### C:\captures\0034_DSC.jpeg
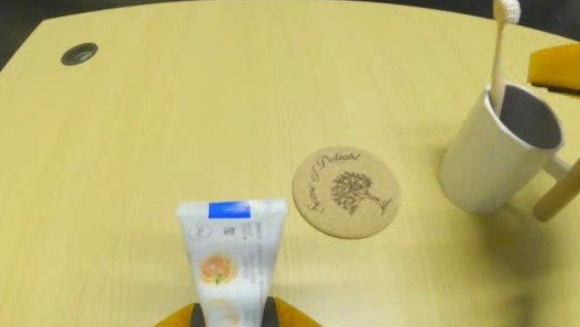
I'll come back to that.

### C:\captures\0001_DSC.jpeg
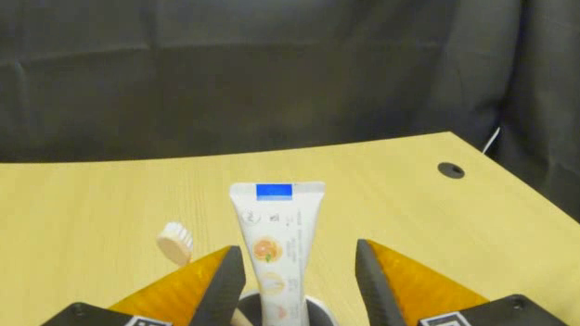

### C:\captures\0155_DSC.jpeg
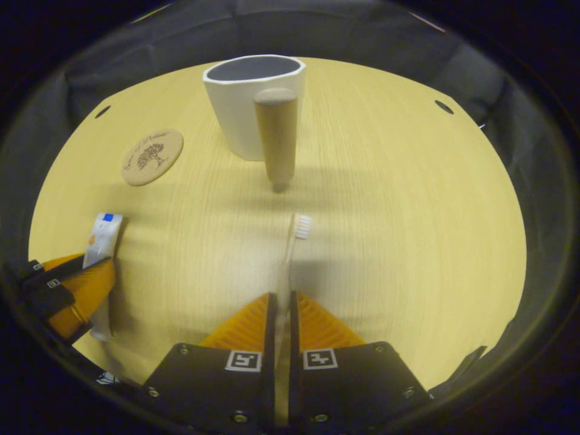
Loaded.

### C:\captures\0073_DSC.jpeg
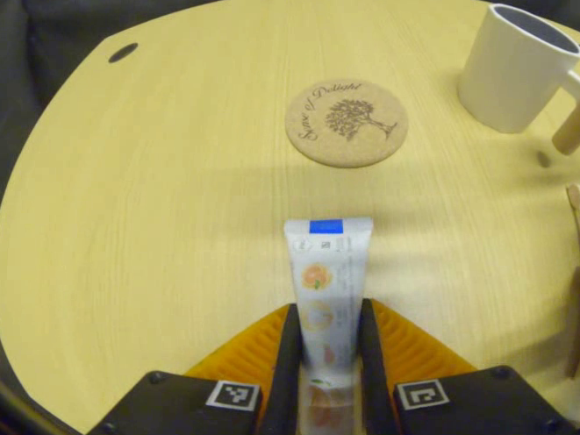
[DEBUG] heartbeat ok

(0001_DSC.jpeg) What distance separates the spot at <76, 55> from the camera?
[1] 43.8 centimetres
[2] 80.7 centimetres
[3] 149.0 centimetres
1
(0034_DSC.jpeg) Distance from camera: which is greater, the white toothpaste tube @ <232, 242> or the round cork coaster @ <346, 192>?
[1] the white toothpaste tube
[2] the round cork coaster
2
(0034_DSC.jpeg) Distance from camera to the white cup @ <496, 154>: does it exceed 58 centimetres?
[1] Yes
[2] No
2
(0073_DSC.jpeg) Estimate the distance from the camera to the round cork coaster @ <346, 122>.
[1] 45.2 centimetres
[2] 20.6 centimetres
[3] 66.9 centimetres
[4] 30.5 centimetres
2
